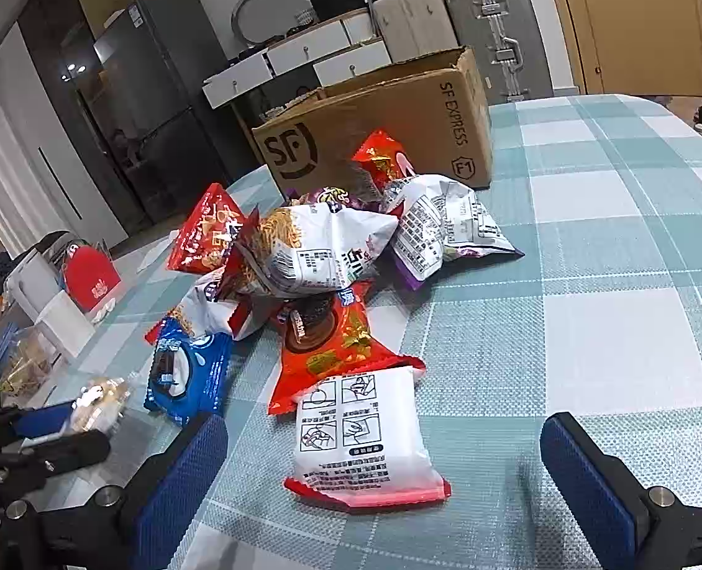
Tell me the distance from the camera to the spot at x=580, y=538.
9.6 centimeters
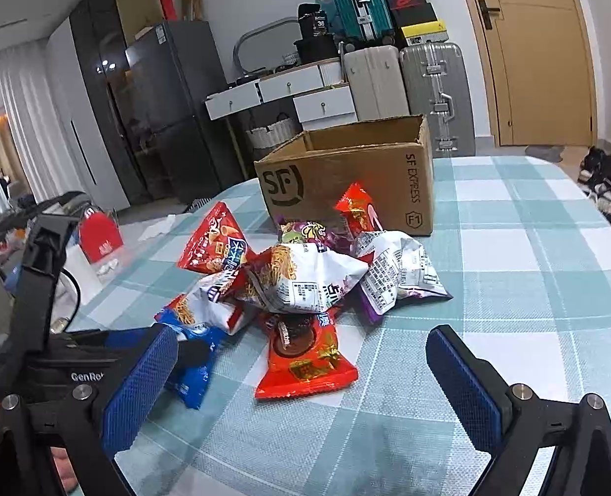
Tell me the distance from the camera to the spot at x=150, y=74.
204.4 centimeters
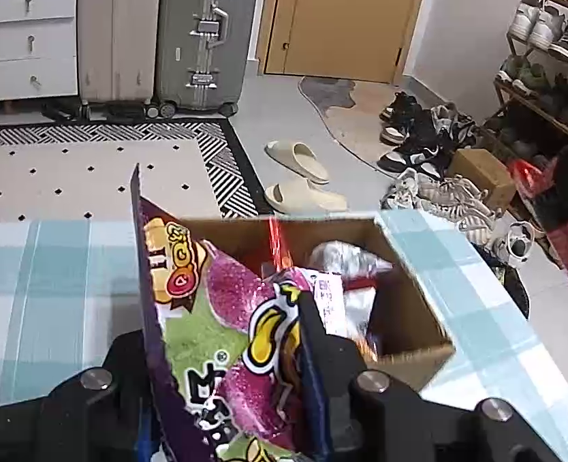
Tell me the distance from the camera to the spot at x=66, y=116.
176.4 centimeters
